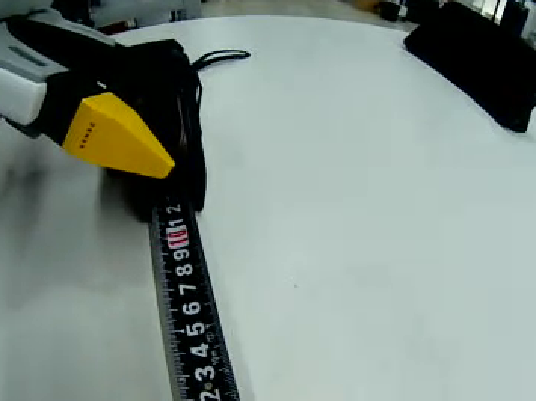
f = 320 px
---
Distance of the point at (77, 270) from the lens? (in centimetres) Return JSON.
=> {"result_cm": 14.9}
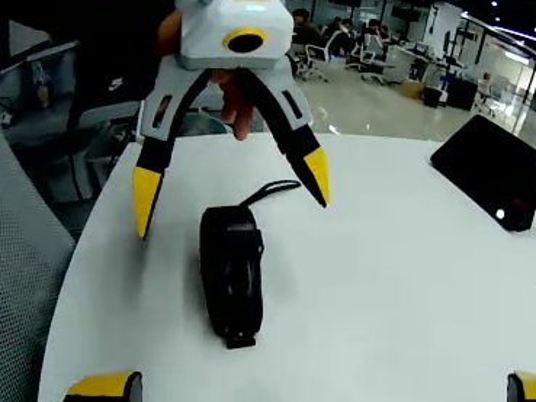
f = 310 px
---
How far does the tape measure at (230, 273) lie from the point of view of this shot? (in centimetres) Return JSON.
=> {"result_cm": 21.0}
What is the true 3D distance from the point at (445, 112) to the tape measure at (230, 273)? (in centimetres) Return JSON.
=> {"result_cm": 466.0}
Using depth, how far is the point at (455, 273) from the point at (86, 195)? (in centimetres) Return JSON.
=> {"result_cm": 150.3}
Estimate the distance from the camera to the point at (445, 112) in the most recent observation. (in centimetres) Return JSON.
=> {"result_cm": 384.5}
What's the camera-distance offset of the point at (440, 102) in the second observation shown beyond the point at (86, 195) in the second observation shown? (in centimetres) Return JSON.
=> {"result_cm": 274.5}
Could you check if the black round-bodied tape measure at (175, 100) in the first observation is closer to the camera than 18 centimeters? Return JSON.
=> {"result": true}
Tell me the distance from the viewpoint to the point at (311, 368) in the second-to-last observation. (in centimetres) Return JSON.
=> {"result_cm": 12.8}
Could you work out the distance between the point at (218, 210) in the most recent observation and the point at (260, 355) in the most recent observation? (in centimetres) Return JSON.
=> {"result_cm": 11.9}
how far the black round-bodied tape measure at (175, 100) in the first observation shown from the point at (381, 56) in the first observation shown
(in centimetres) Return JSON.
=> {"result_cm": 36.6}
